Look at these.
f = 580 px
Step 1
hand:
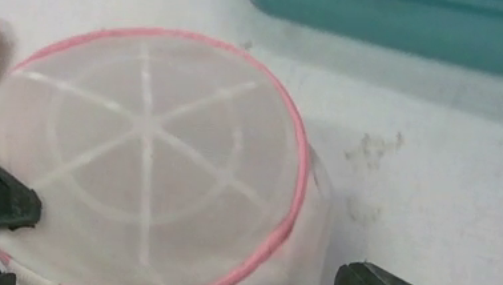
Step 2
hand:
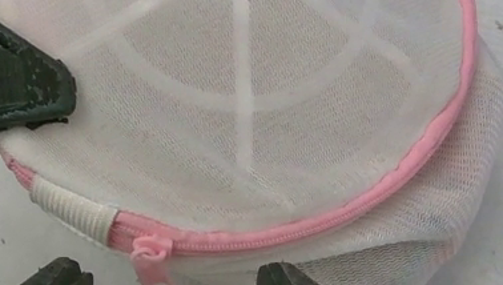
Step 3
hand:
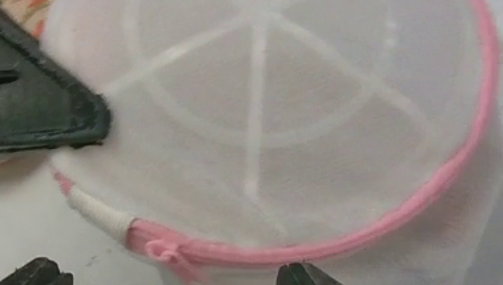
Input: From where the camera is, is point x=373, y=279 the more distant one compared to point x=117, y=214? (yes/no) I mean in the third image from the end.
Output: no
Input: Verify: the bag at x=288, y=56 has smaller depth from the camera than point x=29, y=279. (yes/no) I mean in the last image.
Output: no
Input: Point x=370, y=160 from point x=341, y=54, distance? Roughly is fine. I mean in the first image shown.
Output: 10 cm
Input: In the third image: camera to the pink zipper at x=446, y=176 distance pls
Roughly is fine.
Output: 18 cm
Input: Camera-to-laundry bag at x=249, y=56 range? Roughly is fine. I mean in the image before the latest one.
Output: 17 cm
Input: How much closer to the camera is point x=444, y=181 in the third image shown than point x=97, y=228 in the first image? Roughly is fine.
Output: 7 cm
